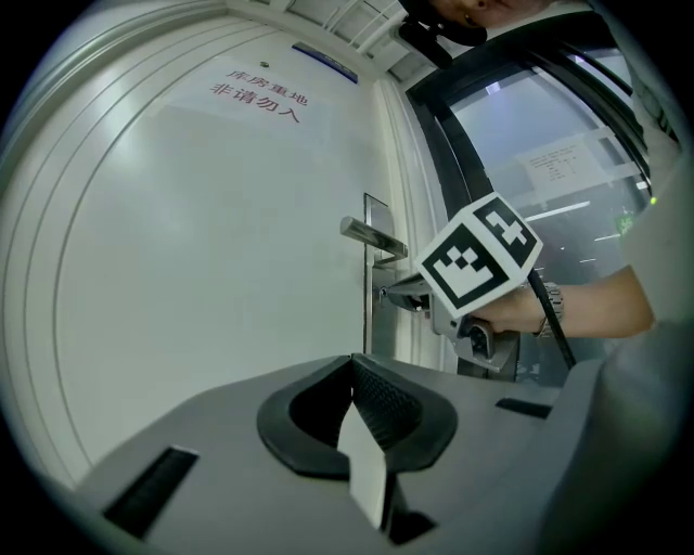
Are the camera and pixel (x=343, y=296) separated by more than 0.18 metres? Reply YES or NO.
YES.
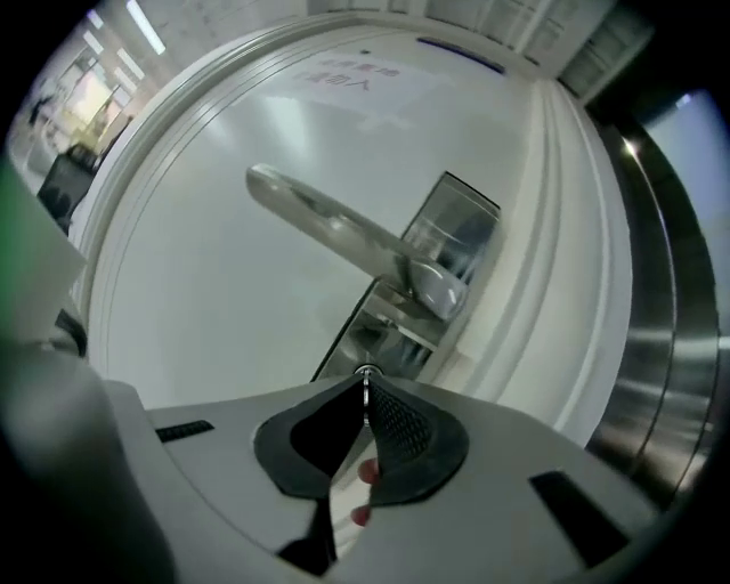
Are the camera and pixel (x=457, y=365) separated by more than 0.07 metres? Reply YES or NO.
YES.
